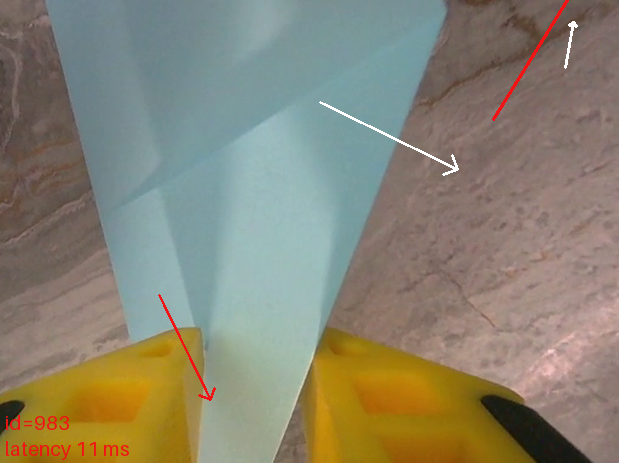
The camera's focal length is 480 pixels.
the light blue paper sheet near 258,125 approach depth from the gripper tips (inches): 0.7
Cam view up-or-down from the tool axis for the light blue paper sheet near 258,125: up
